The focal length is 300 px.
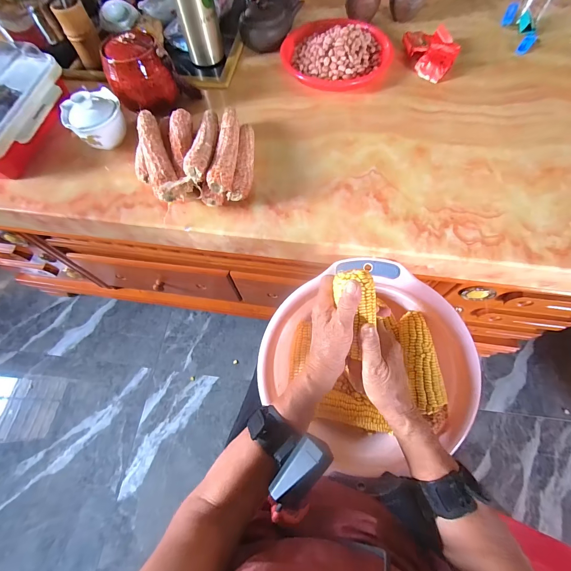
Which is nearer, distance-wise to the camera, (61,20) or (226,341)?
(61,20)

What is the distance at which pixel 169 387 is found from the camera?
2.759 feet

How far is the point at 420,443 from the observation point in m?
0.311

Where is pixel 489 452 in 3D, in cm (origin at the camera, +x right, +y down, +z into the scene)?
(53.4, 43.6, 77.3)

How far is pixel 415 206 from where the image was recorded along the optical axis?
420mm

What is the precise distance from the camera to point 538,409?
2.659 feet

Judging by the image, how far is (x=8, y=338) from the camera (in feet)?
2.778

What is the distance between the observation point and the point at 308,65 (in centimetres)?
54.1

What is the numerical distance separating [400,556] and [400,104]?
2.059ft

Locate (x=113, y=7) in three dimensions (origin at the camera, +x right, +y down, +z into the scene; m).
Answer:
(-0.345, -0.557, 0.593)

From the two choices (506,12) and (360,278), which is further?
(506,12)

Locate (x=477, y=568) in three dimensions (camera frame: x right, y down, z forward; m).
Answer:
(0.181, 0.267, 0.278)

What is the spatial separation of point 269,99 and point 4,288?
963 millimetres

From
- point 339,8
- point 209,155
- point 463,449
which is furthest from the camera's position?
point 463,449

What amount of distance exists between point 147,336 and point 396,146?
2.688 feet

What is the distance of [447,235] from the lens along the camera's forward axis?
39.7 centimetres

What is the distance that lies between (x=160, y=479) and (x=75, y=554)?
23.0 cm

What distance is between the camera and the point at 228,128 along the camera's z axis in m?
0.433

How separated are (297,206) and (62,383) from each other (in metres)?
0.848

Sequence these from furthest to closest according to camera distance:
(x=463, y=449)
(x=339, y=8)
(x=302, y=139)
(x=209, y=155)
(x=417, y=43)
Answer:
(x=463, y=449), (x=339, y=8), (x=417, y=43), (x=302, y=139), (x=209, y=155)

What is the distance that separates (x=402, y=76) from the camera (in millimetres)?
535

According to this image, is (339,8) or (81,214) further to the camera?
(339,8)

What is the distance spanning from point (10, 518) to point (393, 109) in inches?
47.77
